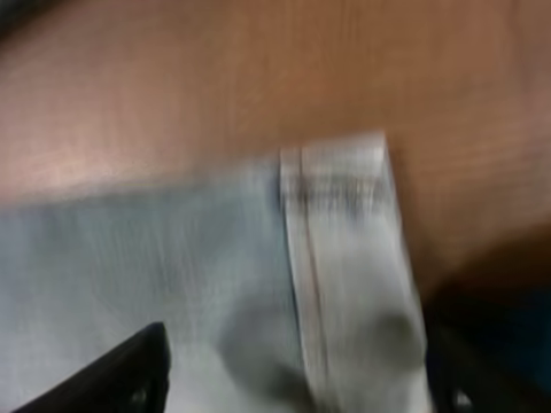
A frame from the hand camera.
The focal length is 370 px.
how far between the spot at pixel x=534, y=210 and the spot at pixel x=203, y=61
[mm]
128 millimeters or so.

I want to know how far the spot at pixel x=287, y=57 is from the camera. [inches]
It's roughly 5.3 inches from the lens.

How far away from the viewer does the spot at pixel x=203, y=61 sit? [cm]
About 14.2 centimeters.

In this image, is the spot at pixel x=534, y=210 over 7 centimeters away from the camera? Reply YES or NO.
YES

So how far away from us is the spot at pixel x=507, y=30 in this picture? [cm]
Somewhere near 11.5 centimeters.

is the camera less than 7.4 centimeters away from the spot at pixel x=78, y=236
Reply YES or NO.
NO

